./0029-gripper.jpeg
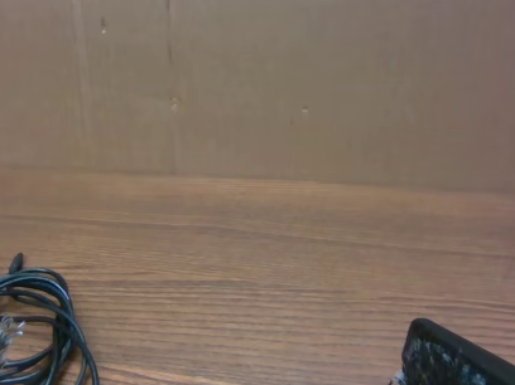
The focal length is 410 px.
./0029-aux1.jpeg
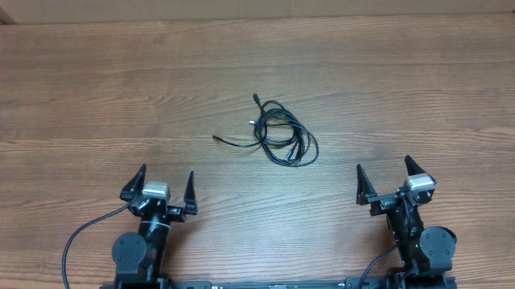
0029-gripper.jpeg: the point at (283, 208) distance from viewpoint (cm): 56
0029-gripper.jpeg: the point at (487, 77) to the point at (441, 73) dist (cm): 6
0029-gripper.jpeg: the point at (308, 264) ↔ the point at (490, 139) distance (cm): 34
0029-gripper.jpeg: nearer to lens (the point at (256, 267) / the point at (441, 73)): point at (256, 267)
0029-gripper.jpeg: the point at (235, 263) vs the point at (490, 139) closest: point at (235, 263)
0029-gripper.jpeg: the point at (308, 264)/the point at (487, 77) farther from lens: point at (487, 77)
